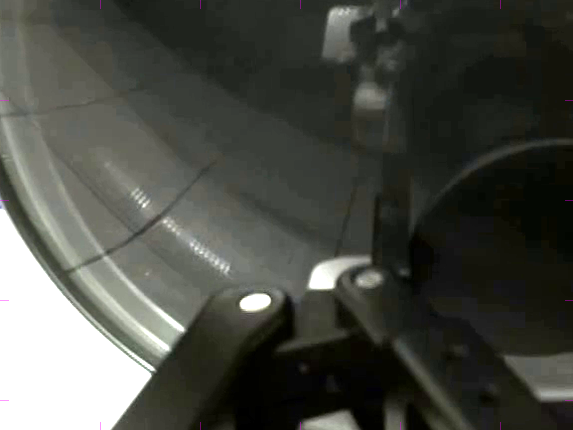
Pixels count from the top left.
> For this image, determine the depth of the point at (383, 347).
Roughly 100 millimetres.
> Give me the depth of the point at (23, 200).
Roughly 214 millimetres.
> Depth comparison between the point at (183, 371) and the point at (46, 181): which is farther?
The point at (46, 181).
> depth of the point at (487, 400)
Roughly 85 millimetres.
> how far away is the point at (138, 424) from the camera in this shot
Roughly 95 millimetres.
